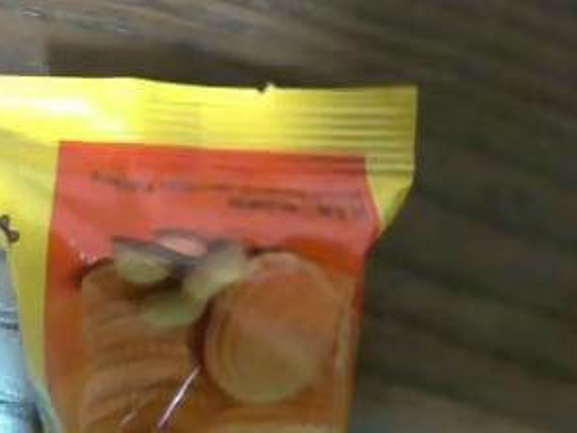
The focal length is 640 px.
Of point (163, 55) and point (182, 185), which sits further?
point (163, 55)

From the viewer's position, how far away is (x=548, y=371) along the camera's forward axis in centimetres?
12.1

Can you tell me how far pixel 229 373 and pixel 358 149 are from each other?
3.9 centimetres

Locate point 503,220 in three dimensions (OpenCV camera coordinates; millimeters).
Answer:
(38, 1, 119)

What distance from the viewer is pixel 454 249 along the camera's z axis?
11.8 centimetres

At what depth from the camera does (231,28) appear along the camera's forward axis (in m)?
0.11

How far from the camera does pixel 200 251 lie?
8.3 centimetres

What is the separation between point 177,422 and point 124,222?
0.088ft

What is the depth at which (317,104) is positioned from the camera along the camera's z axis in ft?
0.33

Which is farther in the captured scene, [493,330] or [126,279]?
[493,330]

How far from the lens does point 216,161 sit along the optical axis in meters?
0.09

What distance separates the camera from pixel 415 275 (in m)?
0.12

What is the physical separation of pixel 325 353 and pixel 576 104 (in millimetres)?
69

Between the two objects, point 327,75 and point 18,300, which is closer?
point 18,300

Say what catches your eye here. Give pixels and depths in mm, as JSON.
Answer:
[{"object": "yellow cracker packet", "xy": [208, 298], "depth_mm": 82}]

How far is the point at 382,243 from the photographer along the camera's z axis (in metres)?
0.12

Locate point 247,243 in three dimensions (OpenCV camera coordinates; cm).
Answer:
(-0.6, 0.4, 8.6)
